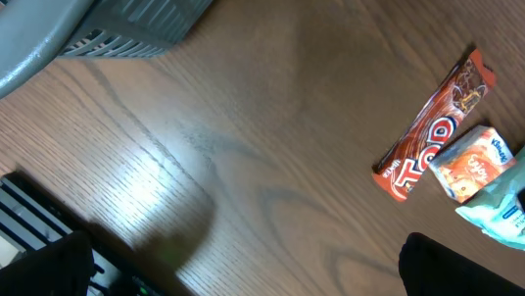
Operator: How far am I from the small orange packet seen at (468,166), measured at the fingertips? I need it in centimeters.
Robot: 33.7
Operator: The teal packet seen at (492,211) on the left side of the tool?
Robot: nope
Operator: How far sideways must you move the gripper to be aligned with the red-brown chocolate bar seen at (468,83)? I need it in centimeters.
Robot: right 23.8
Operator: How far in front of the end effector tip, along its axis, is the teal packet seen at (492,211)? I need it in centimeters.
Robot: 20.0
